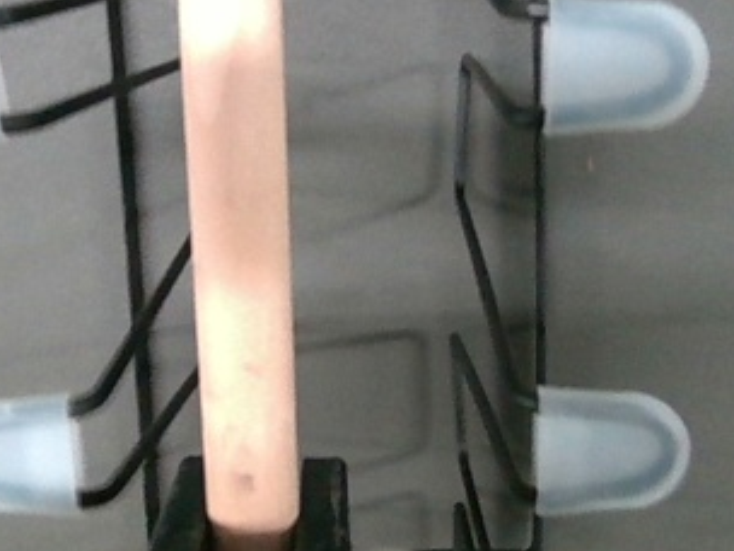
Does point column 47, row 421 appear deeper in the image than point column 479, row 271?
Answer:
no
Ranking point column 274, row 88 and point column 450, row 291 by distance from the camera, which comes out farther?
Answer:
point column 450, row 291
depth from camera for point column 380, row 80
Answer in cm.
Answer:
28.9 cm
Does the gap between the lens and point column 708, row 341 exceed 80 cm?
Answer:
no
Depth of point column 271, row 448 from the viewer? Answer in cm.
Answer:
13.8 cm
